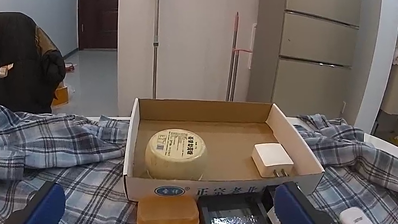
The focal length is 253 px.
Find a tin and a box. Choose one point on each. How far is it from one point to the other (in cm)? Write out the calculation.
Tin: at (175, 153), depth ≈ 27.4 cm
Box: at (223, 190), depth ≈ 25.8 cm
Gap across the image ≈ 6.5 cm
Depth gap = 27.4 - 25.8 = 1.6 cm
Distance = √(gap across the image² + depth gap²) = √(6.5² + 1.6²) = 6.7 cm
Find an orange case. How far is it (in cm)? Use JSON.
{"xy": [167, 215], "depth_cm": 22.7}
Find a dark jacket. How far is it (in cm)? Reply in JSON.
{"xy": [11, 63], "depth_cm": 117.9}
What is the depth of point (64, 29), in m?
3.51
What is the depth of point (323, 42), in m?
1.17
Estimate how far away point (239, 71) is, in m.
1.73
